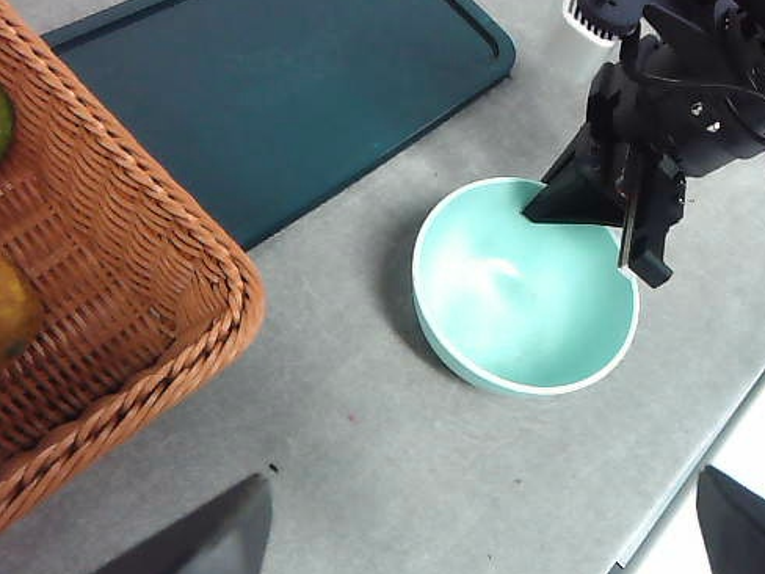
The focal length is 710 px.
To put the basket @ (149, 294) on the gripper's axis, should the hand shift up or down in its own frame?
down
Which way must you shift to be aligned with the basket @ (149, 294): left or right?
left
